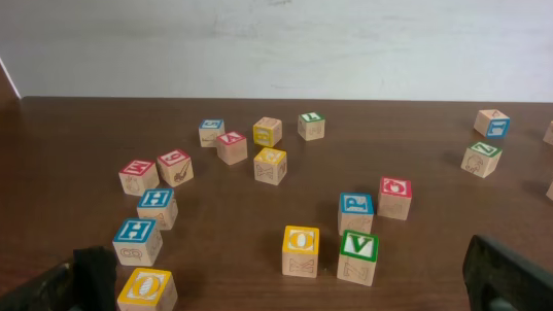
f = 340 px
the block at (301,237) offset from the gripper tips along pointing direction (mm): 154
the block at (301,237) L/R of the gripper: right
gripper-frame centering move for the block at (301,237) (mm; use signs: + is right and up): (19, -129)
